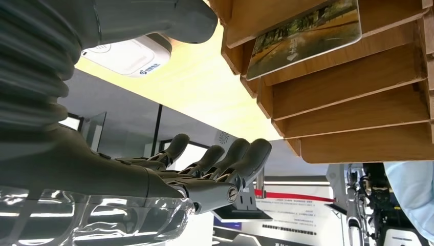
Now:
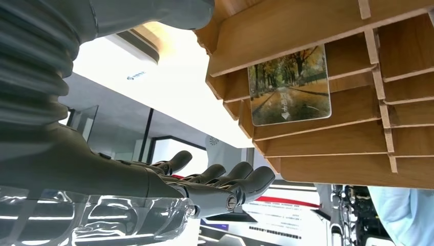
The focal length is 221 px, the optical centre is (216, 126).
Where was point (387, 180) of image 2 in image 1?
[425, 153]
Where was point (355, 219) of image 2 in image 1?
[371, 211]
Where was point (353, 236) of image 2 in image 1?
[370, 229]
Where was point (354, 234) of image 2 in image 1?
[372, 227]
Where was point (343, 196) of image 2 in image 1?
[358, 188]
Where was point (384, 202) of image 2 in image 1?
[405, 188]
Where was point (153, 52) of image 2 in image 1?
[165, 42]
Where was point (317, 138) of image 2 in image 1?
[346, 113]
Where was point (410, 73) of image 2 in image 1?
out of view
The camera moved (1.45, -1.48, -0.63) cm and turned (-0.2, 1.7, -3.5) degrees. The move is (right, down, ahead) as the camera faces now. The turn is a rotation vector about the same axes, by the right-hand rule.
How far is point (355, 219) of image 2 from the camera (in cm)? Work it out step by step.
Match in image 1: (371, 211)
Lens distortion: small
With the camera's turn undone = (371, 211) rotated by (0.2, -1.7, 3.5) degrees = (356, 217)
Shift in y = 217 - 219 = -2 px, too small to triangulate
Estimated depth ≈ 172.2 cm
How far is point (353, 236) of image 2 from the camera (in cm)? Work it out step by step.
Match in image 1: (370, 229)
Lens distortion: small
With the camera's turn undone = (370, 229) rotated by (0.2, -1.7, 3.5) degrees = (354, 235)
Shift in x = 354 - 353 = 1 px, too small to triangulate
Estimated depth ≈ 169.3 cm
